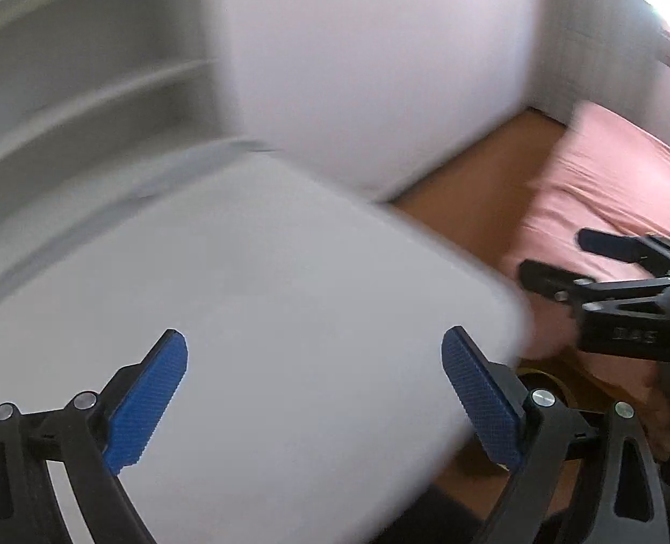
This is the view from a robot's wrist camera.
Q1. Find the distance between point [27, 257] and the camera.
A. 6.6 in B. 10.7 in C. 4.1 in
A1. B.

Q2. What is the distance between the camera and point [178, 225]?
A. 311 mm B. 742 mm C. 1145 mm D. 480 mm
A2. A.

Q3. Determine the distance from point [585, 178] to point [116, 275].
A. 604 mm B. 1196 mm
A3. B.

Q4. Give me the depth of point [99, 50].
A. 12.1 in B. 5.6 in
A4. A.

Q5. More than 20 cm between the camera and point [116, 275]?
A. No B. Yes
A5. B.

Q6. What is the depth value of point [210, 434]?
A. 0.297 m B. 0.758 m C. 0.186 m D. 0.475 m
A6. C.

